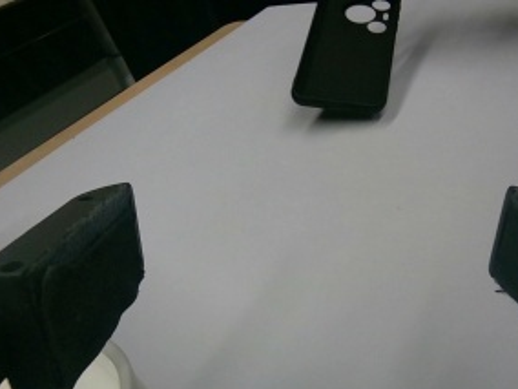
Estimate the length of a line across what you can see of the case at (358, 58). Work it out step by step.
Physical size ≈ 7.7 cm
Opposite edges: (303, 50), (391, 63)
Size in the image = √((391 − 303)² + (63 − 50)²) = 89 px
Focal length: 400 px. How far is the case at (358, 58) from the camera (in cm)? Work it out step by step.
Distance from the camera = focal length × physical size ÷ size in the image = 400 × 7.7 ÷ 89 = 34.6 cm
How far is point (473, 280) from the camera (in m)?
0.197
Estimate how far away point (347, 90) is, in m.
0.327
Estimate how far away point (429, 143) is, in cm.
28.7
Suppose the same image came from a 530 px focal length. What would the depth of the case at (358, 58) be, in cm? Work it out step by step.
Distance from the camera = focal length × physical size ÷ size in the image = 530 × 7.7 ÷ 89 = 45.9 cm
